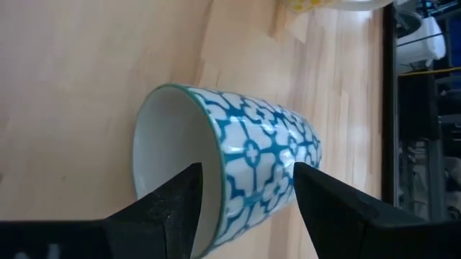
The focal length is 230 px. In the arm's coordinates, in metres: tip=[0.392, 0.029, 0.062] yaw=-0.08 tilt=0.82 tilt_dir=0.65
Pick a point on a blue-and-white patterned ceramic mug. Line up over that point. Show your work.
Blue-and-white patterned ceramic mug: at (223, 129)
Going straight down, the gripper lands at: (252, 171)
Error right in the image ≈ -0.024 m
Error up in the image ≈ 0.016 m
Image right, in the arm's axes = (cos(yaw), sin(yaw)) = (cos(-0.08), sin(-0.08)) = (0.997, -0.080)
Image up, in the arm's axes = (-sin(yaw), cos(yaw)) = (0.080, 0.997)
Move = error right × image right + error up × image up = -0.024 × (0.997, -0.080) + 0.016 × (0.080, 0.997) = (-0.023, 0.018) m
Target = tip + move = (0.392, 0.029) + (-0.023, 0.018) = (0.369, 0.047) m
Distance to move = √((-0.023)² + 0.018²) = 0.029 m
Lined up before the move (within 0.02 m)? 0.029 ≥ 0.02, so no
